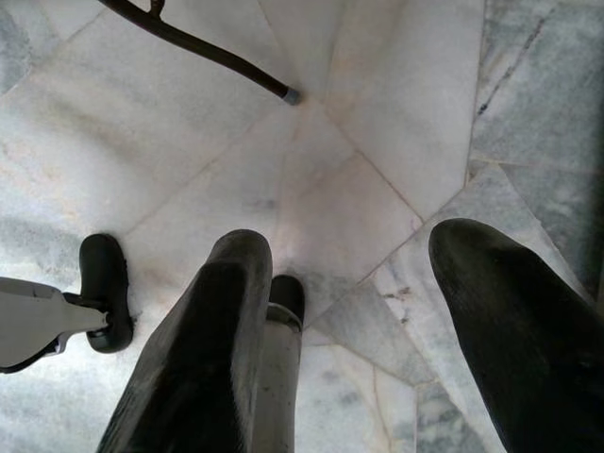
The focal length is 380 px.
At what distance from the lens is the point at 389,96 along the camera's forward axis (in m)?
0.64

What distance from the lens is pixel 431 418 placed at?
2.070ft

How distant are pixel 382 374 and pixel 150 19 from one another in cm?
62.9

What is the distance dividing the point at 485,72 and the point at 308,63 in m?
0.30

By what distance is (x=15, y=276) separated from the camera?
636mm

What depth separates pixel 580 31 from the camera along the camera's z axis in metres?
0.65

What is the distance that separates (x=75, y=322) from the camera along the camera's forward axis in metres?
0.50

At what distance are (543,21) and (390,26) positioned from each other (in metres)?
0.27

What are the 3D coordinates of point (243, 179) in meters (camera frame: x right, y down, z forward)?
(-0.099, -0.073, 0.635)

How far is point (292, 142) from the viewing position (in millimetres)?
636

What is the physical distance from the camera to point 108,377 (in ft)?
2.07

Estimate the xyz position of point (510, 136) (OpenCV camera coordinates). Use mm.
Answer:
(353, -149, 646)

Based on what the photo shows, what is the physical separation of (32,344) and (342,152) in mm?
497

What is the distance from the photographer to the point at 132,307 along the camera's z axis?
635 mm

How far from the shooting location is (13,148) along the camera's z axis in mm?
639

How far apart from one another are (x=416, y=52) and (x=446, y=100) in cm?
9.7

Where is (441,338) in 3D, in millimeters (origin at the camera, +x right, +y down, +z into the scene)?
(230, 191, 633)

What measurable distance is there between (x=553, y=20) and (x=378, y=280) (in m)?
0.54
